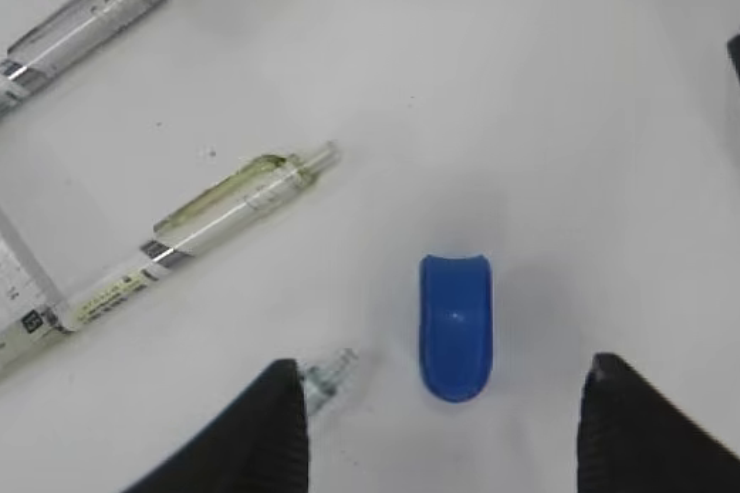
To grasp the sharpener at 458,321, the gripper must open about 0.02 m.
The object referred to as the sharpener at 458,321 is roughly 0.04 m long.
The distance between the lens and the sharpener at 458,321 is 0.18 m.
